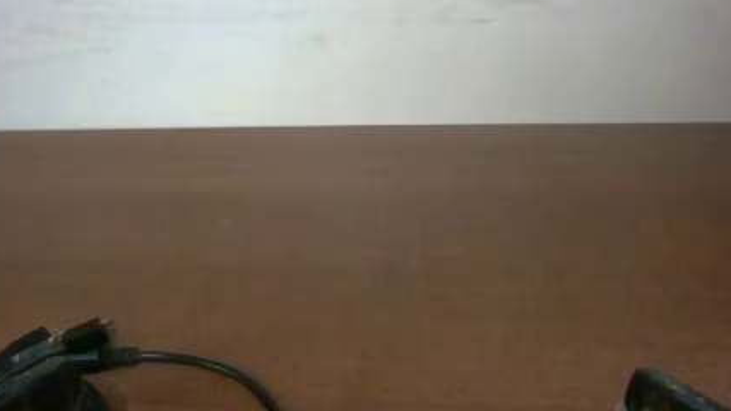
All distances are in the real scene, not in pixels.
The distance of point column 437, row 208 from point column 213, row 252 is about 0.190 metres.
The depth at point column 709, row 144 is 0.566 metres.
The depth gap between point column 420, row 238 and the farther point column 204, row 142 is 0.173 metres.
Measured from the camera, the closer of point column 122, row 4 and point column 437, row 208 is point column 437, row 208.
Measured from the camera, point column 91, row 146 is 0.619 metres away.
